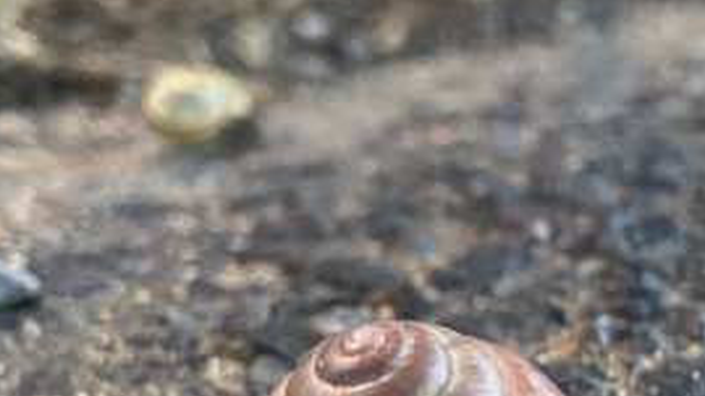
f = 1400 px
how long is the thing, the small empty shell seen at (195,103)
Round it.
2 centimeters
